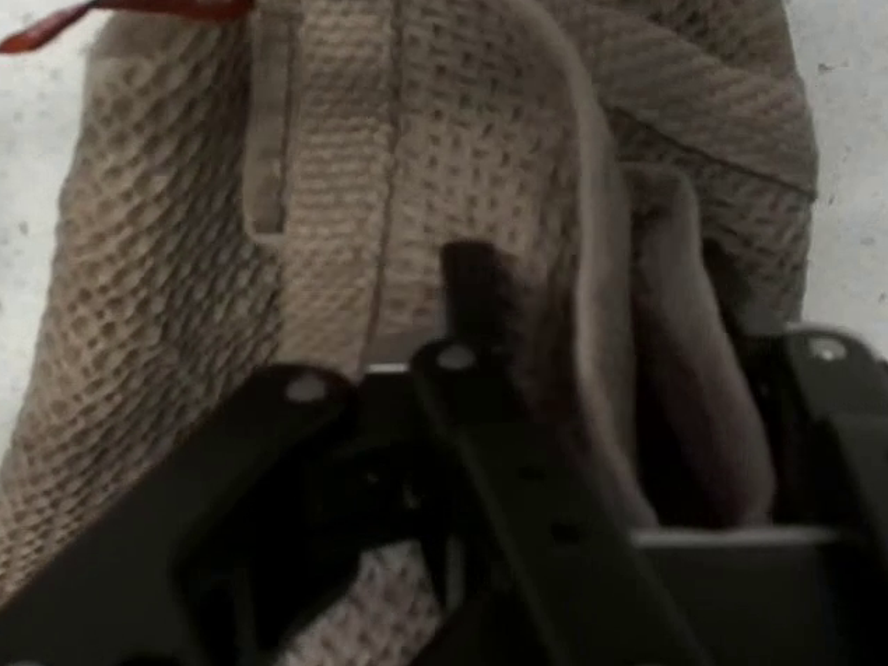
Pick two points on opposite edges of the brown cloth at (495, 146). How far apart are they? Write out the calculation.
Physical span: about 12.5 cm
Edges: (60, 207), (806, 104)
Span in the image = sqrt((806 - 60)^2 + (207 - 104)^2) = 753 px
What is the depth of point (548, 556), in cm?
8.4
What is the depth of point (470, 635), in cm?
8.3
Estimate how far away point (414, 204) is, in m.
0.159
